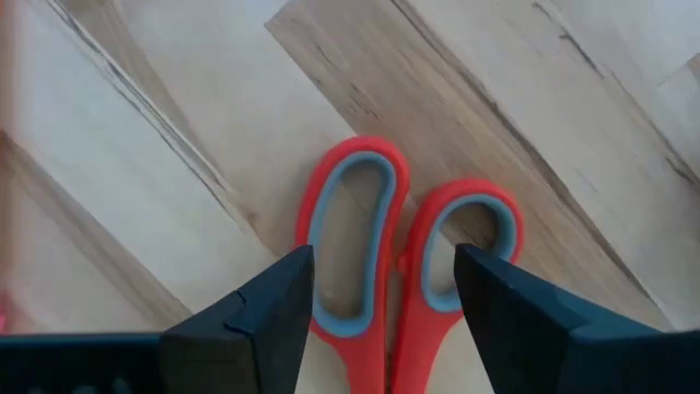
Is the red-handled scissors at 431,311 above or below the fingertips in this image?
below

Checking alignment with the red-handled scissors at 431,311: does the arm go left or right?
right

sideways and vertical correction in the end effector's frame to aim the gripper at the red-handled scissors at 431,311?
16 mm right; 25 mm down

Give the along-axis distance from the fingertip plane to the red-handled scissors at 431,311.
approximately 7 mm

